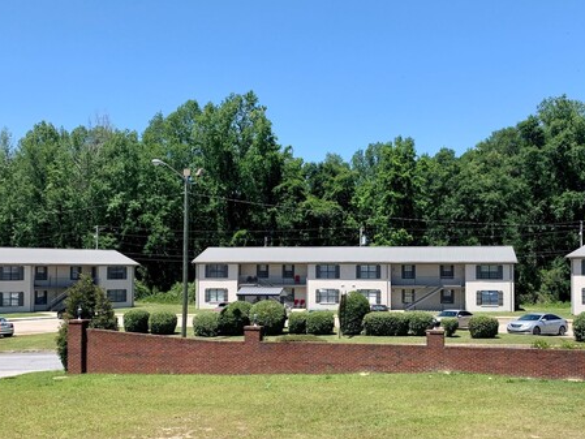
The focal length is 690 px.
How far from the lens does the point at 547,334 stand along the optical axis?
127 feet

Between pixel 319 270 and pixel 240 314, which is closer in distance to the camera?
pixel 240 314

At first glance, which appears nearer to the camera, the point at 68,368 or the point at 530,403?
the point at 530,403

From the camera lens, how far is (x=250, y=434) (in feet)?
43.1

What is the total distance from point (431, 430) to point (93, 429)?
663 cm

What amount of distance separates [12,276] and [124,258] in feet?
38.7

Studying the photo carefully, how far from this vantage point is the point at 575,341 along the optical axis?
1280 inches

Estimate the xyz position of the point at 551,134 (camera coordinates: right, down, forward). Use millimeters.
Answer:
(29736, -9723, 77261)

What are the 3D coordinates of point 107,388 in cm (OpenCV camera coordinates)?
(-519, 477, 1981)

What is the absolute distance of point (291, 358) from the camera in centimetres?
2268

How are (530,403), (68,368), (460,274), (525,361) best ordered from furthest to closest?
1. (460,274)
2. (68,368)
3. (525,361)
4. (530,403)

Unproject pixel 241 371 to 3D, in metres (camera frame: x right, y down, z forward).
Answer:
(-1.67, 5.05, 22.98)

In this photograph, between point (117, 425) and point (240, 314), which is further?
point (240, 314)

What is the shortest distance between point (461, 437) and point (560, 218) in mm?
68864

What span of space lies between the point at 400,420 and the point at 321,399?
10.6 ft

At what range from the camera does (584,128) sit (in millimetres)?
76759

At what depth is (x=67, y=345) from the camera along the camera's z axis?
25669 mm

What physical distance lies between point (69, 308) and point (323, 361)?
46.2 ft

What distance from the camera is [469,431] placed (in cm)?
1275

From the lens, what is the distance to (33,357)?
35282 millimetres

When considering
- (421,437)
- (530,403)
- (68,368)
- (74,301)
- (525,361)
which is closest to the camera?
(421,437)

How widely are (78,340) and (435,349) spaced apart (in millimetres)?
12553

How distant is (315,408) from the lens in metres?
15.6
